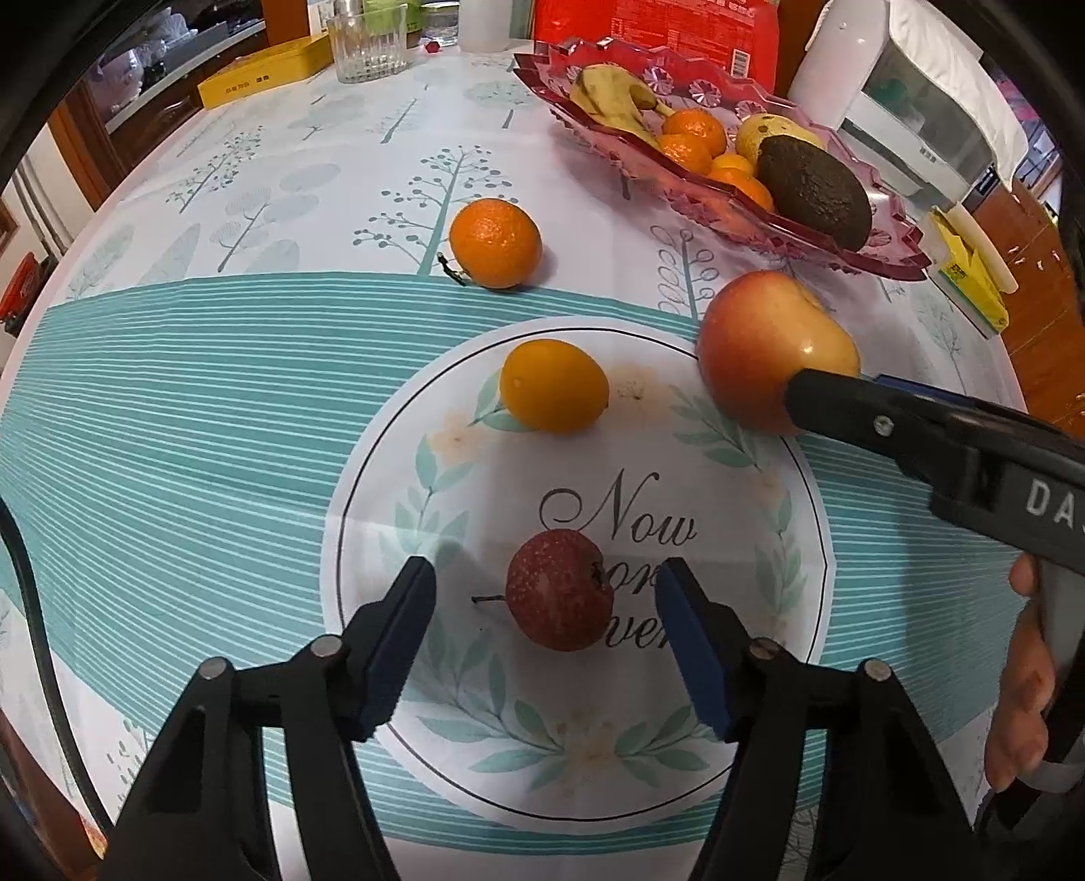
* **width (the small red fruit at (559, 594)):** 2.9 centimetres
* **nearer item, the avocado at (815, 191) vs the small red fruit at (559, 594):** the small red fruit
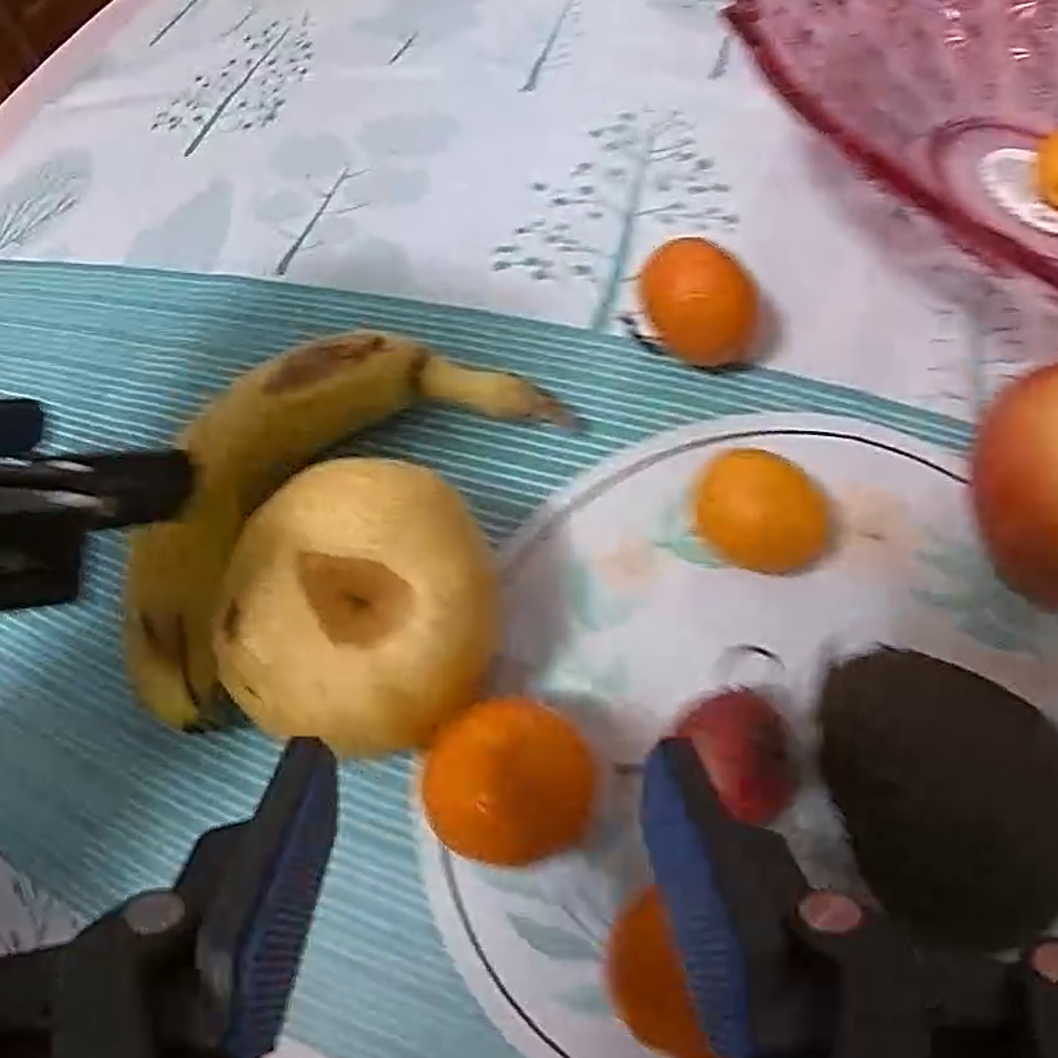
* **width (the small orange fruit at (511, 772)):** 3.9 centimetres
* **nearer item, the small orange fruit at (511, 772) vs the pink scalloped plate:** the small orange fruit
